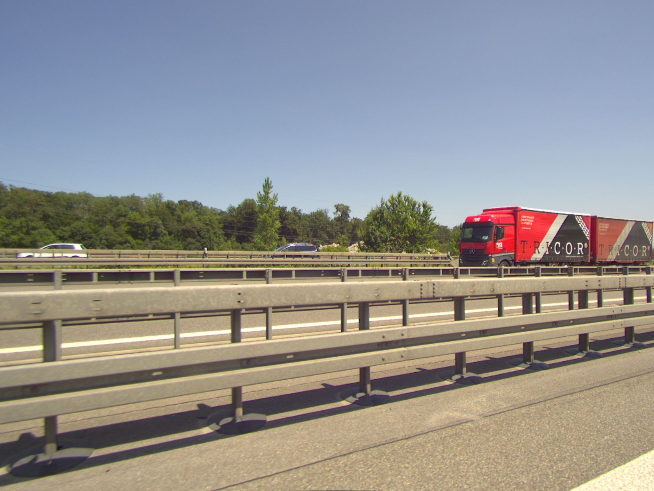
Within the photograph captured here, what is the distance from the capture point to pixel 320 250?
83.3 ft

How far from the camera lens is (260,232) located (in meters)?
74.6

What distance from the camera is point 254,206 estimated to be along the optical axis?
76286mm

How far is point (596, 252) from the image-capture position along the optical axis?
2872cm

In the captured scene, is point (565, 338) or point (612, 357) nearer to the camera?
point (612, 357)

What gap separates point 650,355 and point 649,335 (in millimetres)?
1645

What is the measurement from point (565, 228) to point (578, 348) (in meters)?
23.9

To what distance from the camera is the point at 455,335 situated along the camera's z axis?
13.7 feet

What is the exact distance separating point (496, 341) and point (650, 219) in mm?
36508

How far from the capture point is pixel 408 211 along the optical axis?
4885cm

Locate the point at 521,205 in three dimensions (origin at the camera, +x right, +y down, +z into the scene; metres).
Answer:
(12.22, -2.42, 24.91)

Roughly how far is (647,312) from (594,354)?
1325 mm

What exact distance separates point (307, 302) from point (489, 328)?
7.21 ft

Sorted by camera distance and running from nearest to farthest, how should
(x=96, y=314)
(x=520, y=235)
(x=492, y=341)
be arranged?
(x=96, y=314) < (x=492, y=341) < (x=520, y=235)

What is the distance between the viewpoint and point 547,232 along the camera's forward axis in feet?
83.2

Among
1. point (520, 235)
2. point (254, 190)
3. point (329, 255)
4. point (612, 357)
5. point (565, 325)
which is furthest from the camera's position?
point (254, 190)

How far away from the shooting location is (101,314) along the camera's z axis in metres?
2.81

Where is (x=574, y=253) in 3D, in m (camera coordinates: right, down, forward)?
(16.99, 0.48, 27.06)

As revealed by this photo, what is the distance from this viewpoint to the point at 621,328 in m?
6.58

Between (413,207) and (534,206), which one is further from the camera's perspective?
(413,207)

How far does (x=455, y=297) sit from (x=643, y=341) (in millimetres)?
4318

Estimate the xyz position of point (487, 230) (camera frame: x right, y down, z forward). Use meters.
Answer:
(10.47, -0.91, 25.87)

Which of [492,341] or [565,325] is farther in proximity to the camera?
[565,325]
